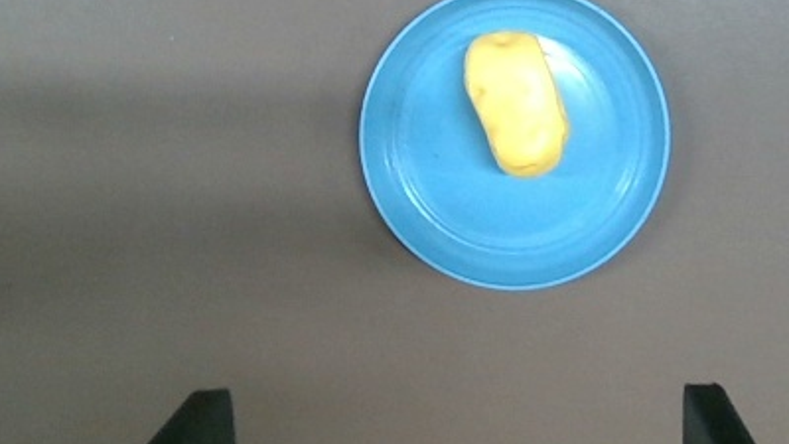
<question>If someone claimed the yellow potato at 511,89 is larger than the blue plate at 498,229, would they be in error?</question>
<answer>yes</answer>
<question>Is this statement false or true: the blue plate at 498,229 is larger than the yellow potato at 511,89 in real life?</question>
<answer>true</answer>
